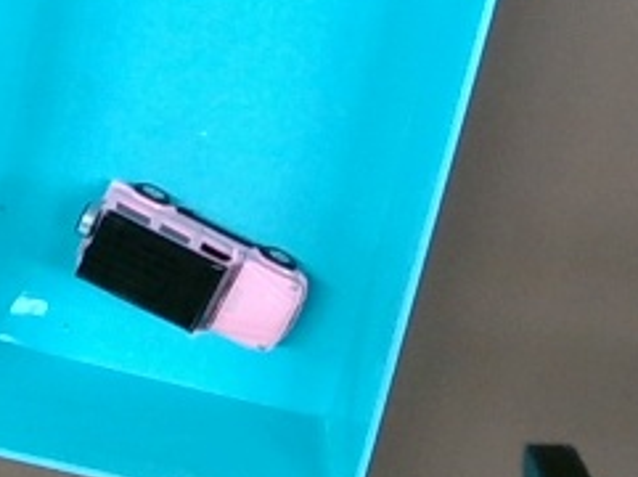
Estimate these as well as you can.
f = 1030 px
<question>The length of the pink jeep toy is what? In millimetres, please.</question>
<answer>128 millimetres</answer>
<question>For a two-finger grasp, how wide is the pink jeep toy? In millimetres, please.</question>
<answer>56 millimetres</answer>
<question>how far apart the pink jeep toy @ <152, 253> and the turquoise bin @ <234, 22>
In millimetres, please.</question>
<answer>133 millimetres</answer>
